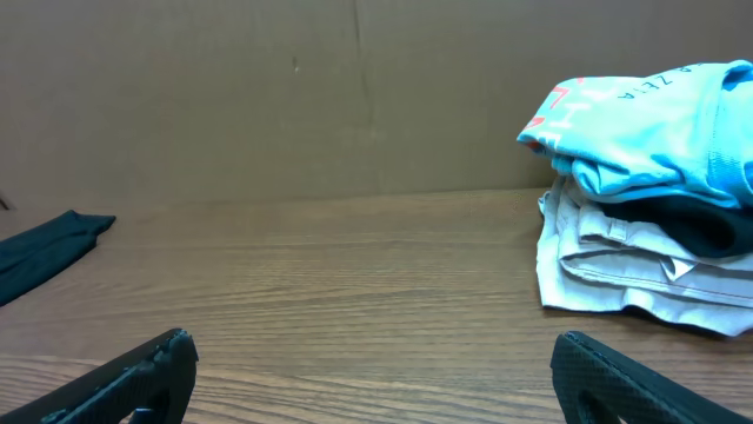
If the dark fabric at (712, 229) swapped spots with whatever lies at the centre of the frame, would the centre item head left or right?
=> right
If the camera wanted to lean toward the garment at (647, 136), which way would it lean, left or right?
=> right
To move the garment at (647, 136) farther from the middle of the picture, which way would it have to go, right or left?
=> right
